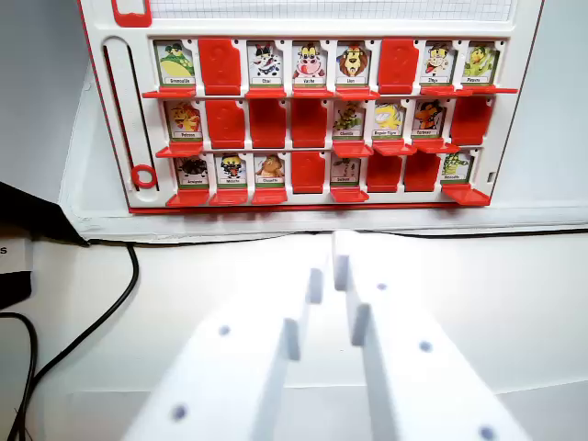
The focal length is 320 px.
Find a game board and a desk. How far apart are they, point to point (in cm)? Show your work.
Game board: at (312, 111), depth ≈ 24.3 cm
Desk: at (478, 285), depth ≈ 27.5 cm
Difference across the image ≈ 20.1 cm
Depth difference = 27.5 - 24.3 = 3.2 cm
Total distance = sqrt(difference across the image^2 + depth difference^2) = sqrt(20.1^2 + 3.2^2) = 20.4 cm
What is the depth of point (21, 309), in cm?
26.0
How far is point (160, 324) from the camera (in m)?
0.258
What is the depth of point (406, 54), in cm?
23.1
